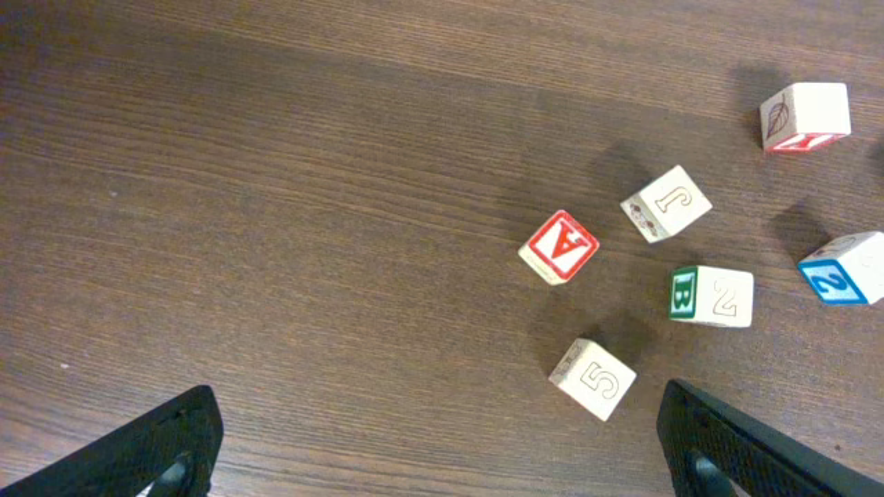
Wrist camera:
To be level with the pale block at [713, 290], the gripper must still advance 0.137 metres.
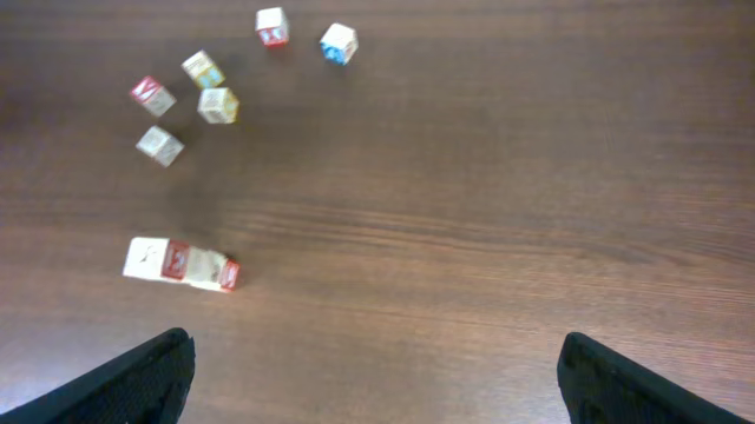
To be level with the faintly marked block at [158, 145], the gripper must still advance 0.353 metres.
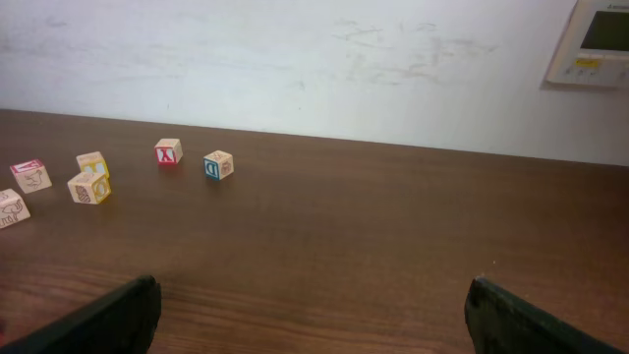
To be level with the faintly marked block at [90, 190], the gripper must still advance 0.274 metres.
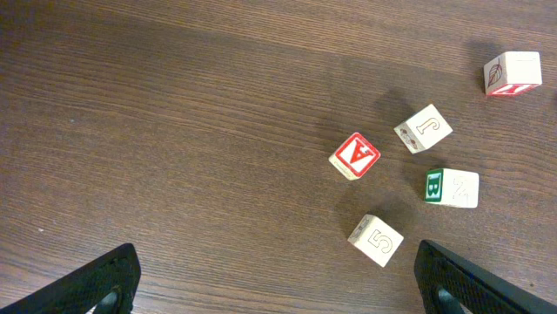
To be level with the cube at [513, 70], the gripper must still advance 0.193 metres.
